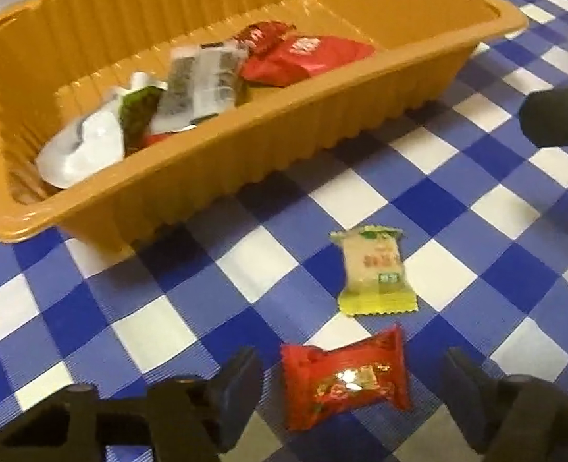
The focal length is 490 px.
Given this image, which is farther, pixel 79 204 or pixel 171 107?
pixel 171 107

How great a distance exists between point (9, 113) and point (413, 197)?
0.207 meters

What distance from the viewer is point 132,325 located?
0.200 m

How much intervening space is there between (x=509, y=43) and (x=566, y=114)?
0.219 meters

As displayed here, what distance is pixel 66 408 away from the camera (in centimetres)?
8.6

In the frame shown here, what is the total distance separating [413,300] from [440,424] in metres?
0.053

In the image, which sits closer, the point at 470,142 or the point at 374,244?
the point at 374,244

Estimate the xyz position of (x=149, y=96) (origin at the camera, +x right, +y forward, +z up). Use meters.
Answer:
(-0.075, 0.255, 0.073)

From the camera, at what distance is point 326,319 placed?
19.7cm

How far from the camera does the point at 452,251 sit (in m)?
0.212

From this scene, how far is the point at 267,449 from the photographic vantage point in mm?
166

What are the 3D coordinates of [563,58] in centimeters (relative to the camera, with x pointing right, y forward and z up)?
(20.7, 31.0, 13.3)

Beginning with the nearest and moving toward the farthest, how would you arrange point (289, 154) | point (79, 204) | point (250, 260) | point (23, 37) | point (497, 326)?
1. point (79, 204)
2. point (497, 326)
3. point (250, 260)
4. point (289, 154)
5. point (23, 37)

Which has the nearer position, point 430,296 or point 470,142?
point 430,296

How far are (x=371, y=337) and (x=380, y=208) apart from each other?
70mm

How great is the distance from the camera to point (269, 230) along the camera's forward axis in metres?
0.225

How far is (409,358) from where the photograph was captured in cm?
18.3

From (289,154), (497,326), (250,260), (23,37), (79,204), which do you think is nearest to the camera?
(79,204)

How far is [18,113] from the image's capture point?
0.747 feet

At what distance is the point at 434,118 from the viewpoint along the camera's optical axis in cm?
26.7

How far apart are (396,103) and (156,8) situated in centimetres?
18.5

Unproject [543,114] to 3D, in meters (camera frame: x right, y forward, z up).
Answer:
(0.089, 0.150, 0.041)

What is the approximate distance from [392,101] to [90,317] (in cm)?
18.2
